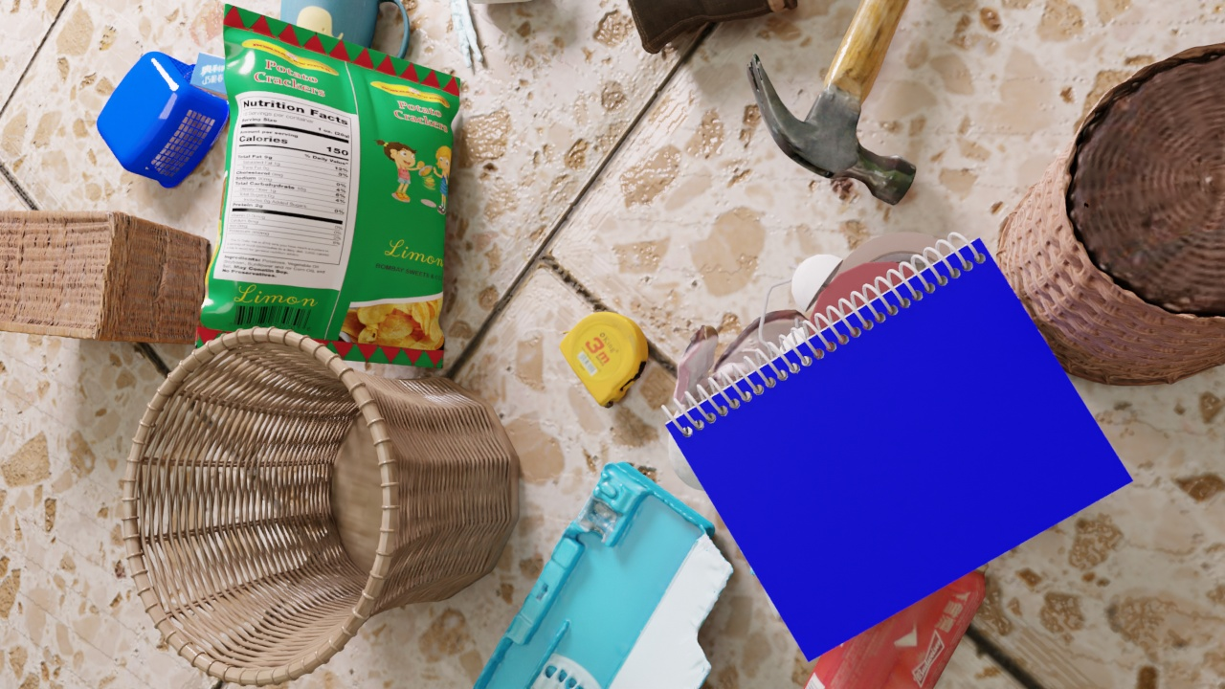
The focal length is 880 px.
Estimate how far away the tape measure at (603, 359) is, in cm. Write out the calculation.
Edge pixels: (580, 320), (630, 387)
Actual size ~ 6.4 cm
Apparent size = sqrt((630 - 580)**2 + (387 - 320)**2) = 84 px
Distance = focal length * actual size / apparent size = 880 * 6.4 / 84 = 67.0 cm
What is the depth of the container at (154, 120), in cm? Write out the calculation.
Edge pixels: (193, 66), (120, 164)
Actual size ~ 12.0 cm
Apparent size = sqrt((193 - 120)**2 + (164 - 66)**2) = 122 px
Distance = focal length * actual size / apparent size = 880 * 12.0 / 122 = 86.6 cm
